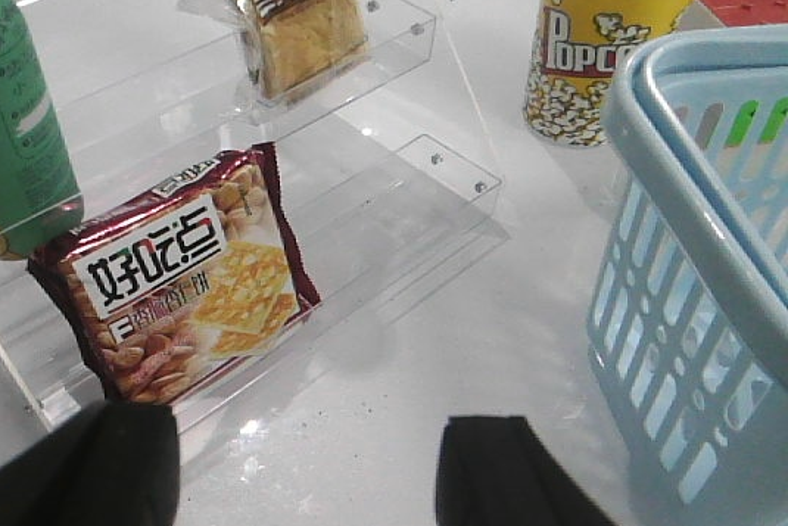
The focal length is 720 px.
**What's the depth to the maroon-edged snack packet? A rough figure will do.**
about 381 mm

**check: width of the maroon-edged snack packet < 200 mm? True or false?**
true

